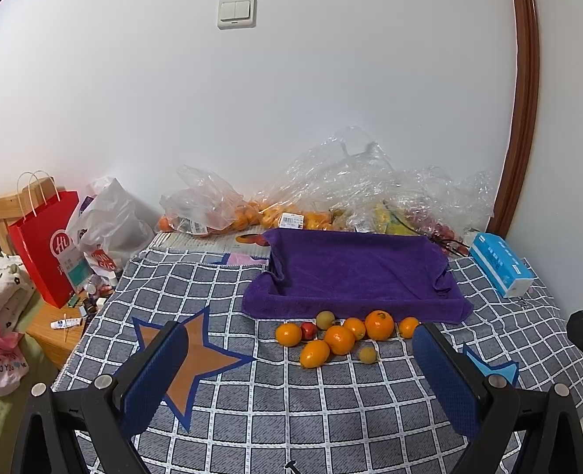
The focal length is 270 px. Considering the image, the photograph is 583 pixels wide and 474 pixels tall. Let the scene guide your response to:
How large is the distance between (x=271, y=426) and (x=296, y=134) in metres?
0.580

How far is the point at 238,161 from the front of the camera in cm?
63.8

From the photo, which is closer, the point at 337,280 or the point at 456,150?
the point at 337,280

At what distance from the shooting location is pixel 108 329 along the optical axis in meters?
0.327

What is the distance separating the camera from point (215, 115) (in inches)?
22.86

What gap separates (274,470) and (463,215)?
692 mm

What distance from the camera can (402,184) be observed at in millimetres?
554

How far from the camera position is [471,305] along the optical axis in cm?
38.8

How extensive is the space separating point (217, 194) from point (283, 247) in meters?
0.164

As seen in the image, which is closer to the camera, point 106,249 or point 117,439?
point 117,439

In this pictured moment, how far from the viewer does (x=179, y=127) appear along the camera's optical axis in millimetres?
592

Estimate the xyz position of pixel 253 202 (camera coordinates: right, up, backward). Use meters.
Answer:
(-0.093, 0.084, -0.657)

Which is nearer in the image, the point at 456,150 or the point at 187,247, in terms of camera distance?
the point at 187,247

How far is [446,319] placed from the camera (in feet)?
1.218

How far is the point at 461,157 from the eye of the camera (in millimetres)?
615

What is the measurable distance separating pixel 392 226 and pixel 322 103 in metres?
0.326

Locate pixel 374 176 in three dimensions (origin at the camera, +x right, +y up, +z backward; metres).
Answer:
(0.190, 0.140, -0.592)

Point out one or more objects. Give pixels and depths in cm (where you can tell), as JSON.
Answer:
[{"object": "red paper bag", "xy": [44, 245]}, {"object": "small red fruit", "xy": [309, 329], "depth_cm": 35.1}, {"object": "purple towel", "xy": [356, 273], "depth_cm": 48.4}, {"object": "grey bag", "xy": [111, 223], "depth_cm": 54.5}]
